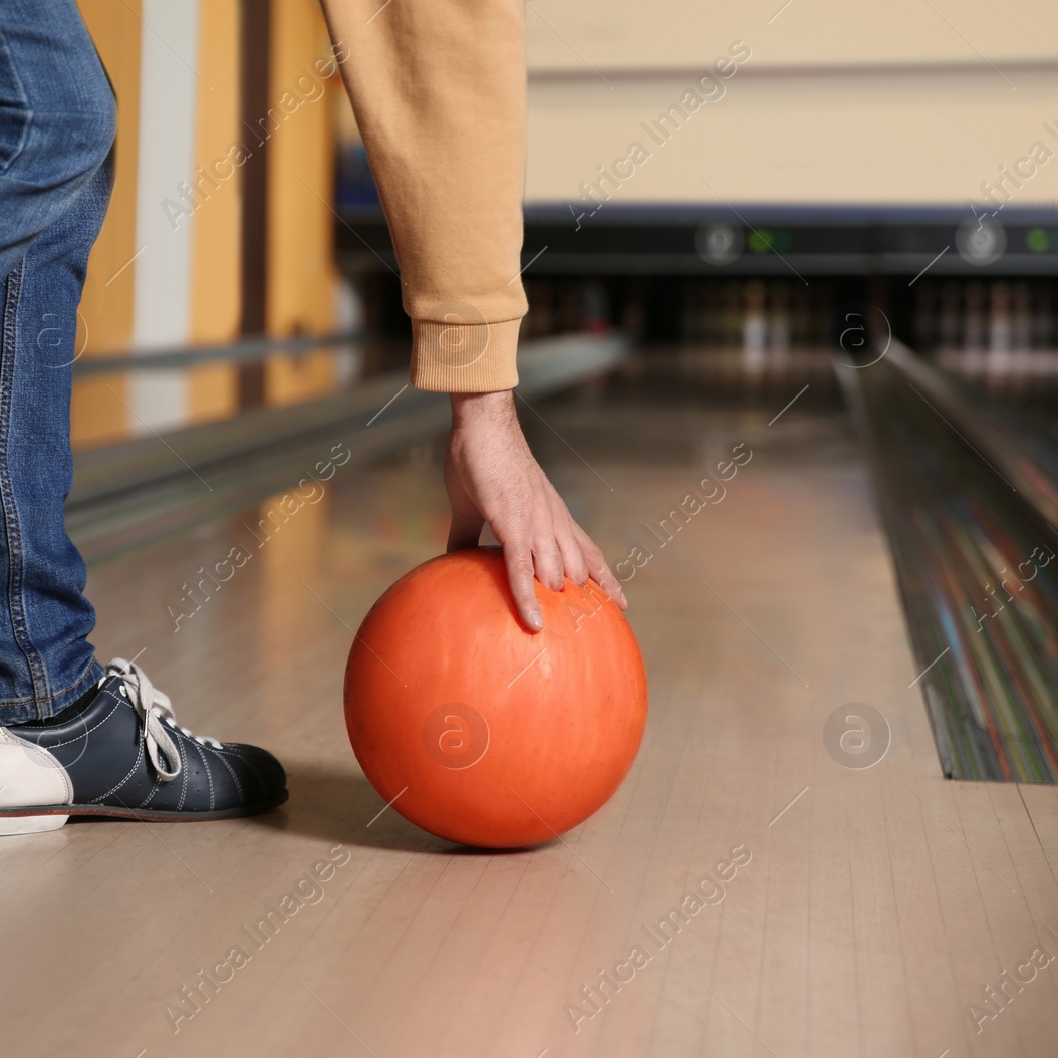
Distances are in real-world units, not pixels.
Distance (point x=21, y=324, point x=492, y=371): 0.4 metres.
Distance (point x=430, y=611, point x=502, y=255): 0.3 metres.
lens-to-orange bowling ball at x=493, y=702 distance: 1.6 metres.
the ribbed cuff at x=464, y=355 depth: 1.6 metres.
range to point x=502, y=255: 1.6 metres.
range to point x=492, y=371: 1.6 metres.
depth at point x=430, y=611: 1.7 metres.
